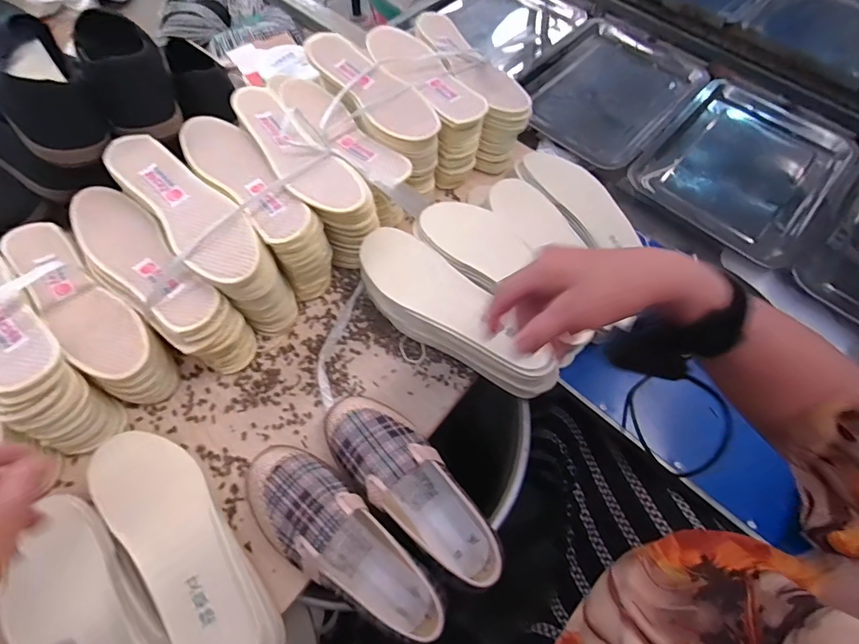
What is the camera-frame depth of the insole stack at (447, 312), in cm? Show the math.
Edge pixels: (362, 243), (546, 392)
Physical size parallel to the image plane ≈ 28.0 cm
Apparent size = sqrt((546 - 362)^2 + (392 - 243)^2) = 237 px
Focal length ≈ 440 px
Depth = focal length * physical size / apparent size = 440 * 28.0 / 237 = 52.0 cm
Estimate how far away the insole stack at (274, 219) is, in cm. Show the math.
Edge pixels: (191, 118), (329, 285)
Physical size parallel to the image plane ≈ 27.6 cm
Apparent size = sqrt((329 - 191)^2 + (285 - 118)^2) = 217 px
Depth = focal length * physical size / apparent size = 440 * 27.6 / 217 = 56.0 cm
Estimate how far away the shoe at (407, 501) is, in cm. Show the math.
Edge pixels: (332, 404), (499, 579)
Physical size parallel to the image plane ≈ 25.2 cm
Apparent size = sqrt((499 - 332)^2 + (579 - 404)^2) = 242 px
Depth = focal length * physical size / apparent size = 440 * 25.2 / 242 = 45.8 cm
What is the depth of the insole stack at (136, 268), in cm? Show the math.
Edge pixels: (75, 195), (247, 366)
Physical size parallel to the image plane ≈ 28.1 cm
Apparent size = sqrt((247 - 75)^2 + (366 - 195)^2) = 243 px
Depth = focal length * physical size / apparent size = 440 * 28.1 / 243 = 50.9 cm
